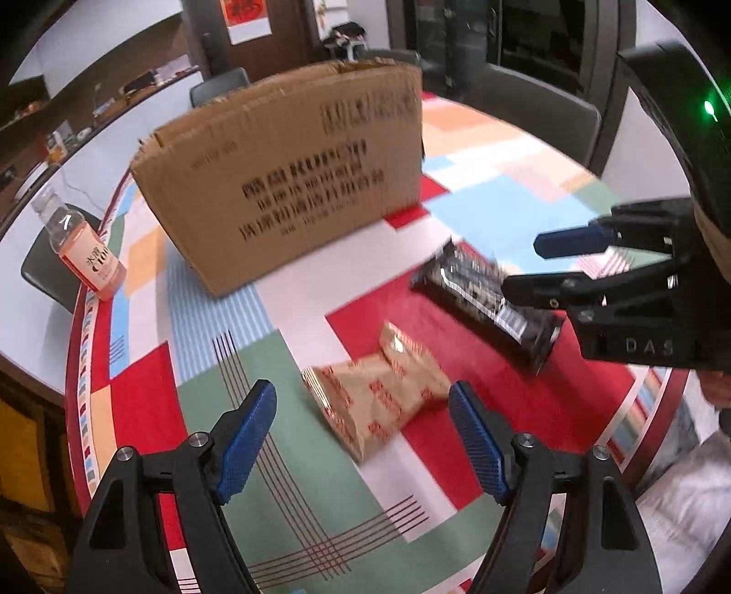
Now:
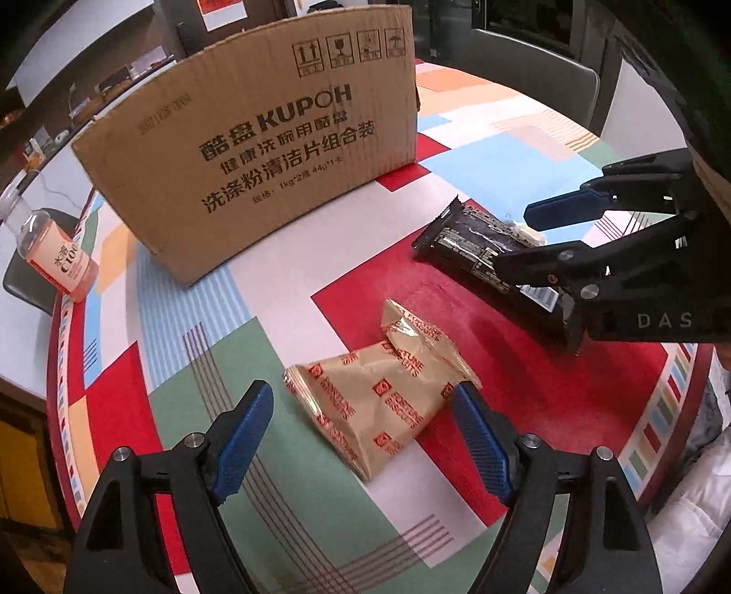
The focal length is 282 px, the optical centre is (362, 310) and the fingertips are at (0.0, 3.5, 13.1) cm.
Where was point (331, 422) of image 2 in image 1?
[335, 412]
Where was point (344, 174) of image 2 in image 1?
[356, 214]
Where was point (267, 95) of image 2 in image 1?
[298, 147]
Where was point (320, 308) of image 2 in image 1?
[331, 325]
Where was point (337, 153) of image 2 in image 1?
[352, 197]
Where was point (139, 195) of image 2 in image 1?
[187, 220]
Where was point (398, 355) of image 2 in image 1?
[390, 364]
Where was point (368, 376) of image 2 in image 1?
[366, 378]
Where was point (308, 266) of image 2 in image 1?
[323, 290]
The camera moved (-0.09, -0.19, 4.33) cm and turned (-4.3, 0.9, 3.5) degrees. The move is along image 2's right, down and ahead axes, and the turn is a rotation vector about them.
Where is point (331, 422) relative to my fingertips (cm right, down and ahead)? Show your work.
Match in image 1: (335, 412)
Lens distortion: small
Without the rotation = (335, 412) rotated by (4.3, -0.9, -3.5) degrees = (337, 390)
Parallax in y = 390 - 422 = -32 px
Pixels from centre = 390 - 310 = 80 px
Depth = (focal length · move down - pixels from centre · move ahead) / parallax = (282 · (-0.19) - 80 · 4.33) / (-32) = (-53.58 - 346.4) / (-32) = -399.98 / (-32) = 12.5 cm
Right of the camera ≈ -1.5 cm
Down from the camera ≈ 5.3 cm
Offset = (right, down, depth) - fingertips = (-1.5, 5.3, 12.5) - (0.0, 3.5, 13.1) = (-1.5, 1.8, -0.6) cm
Between the fingers? maybe
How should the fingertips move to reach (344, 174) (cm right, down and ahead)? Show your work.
Match in image 1: (356, 214)
Lens distortion: too large to triangulate
Estimated depth ≈ 20.2 cm
Right of the camera ≈ -1.4 cm
Down from the camera ≈ -10.7 cm
Offset = (right, down, depth) - fingertips = (-1.4, -10.7, 20.2) - (0.0, 3.5, 13.1) = (-1.4, -14.2, 7.1) cm
Between the fingers? no
